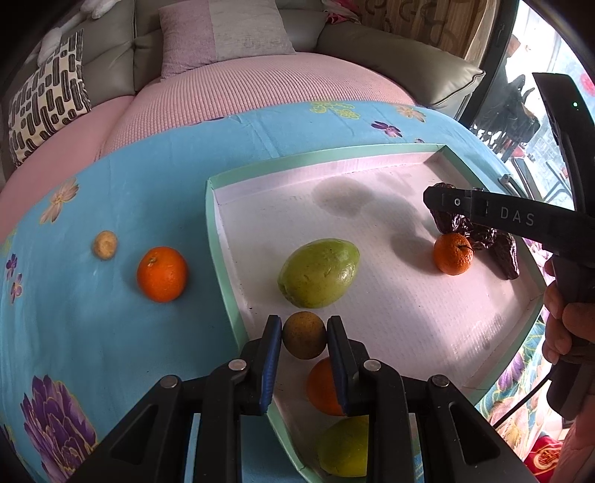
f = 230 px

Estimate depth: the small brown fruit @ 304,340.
111 millimeters
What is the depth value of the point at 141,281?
123 millimeters
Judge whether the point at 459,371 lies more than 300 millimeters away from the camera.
no
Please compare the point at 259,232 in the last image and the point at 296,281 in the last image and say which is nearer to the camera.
the point at 296,281 in the last image
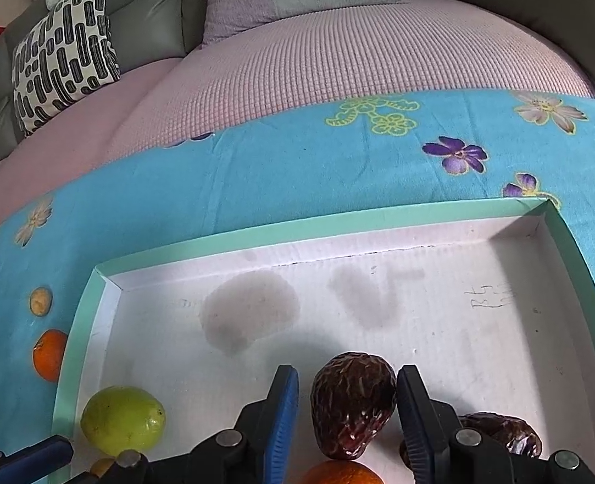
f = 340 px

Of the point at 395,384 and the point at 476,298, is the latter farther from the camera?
yes
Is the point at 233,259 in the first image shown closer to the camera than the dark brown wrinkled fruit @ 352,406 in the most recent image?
no
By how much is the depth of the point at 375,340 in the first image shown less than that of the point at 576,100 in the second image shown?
105 millimeters
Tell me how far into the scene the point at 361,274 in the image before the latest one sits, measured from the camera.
163 millimeters
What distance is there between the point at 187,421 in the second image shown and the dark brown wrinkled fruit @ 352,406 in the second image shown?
97 millimeters
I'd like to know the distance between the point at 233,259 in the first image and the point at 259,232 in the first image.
30 millimeters
